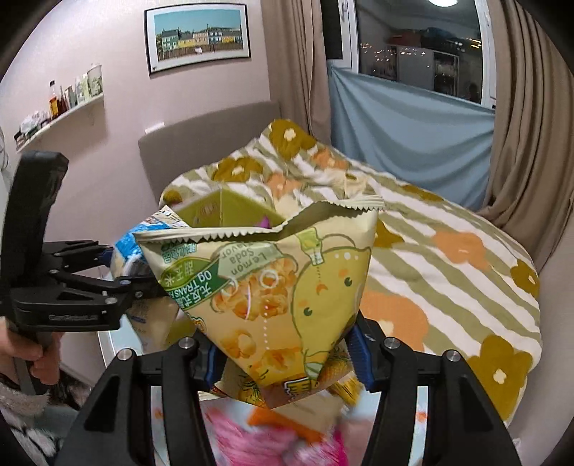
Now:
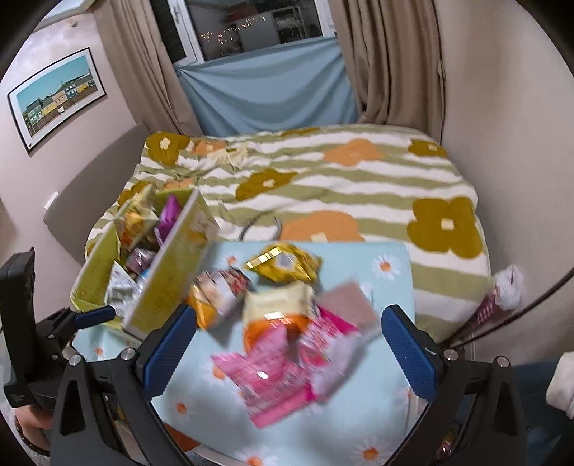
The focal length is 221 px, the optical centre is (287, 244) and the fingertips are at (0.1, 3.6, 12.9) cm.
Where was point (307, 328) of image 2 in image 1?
[311, 446]
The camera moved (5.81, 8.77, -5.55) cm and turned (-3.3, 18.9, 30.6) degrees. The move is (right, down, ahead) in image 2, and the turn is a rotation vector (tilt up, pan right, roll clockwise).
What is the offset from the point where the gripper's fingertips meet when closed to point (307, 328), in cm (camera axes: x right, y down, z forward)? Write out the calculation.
In image 1: (311, 446)
Lens distortion: too large to triangulate
Estimated depth: about 26.7 cm
Right of the camera: about 2.6 cm
Down from the camera: about 10.8 cm
From the fingertips = (right, down, depth) - fingertips = (2.6, 10.8, 26.7) - (0.1, 3.6, 12.9) = (2.5, 7.2, 13.8) cm
Between the fingers? no
